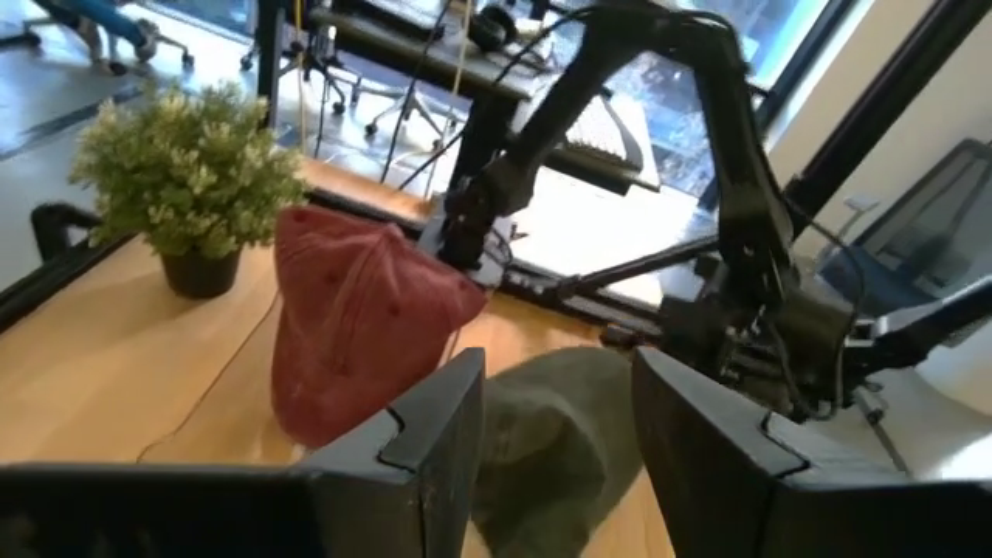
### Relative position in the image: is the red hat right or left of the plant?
right

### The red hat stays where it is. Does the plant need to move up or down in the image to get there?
down

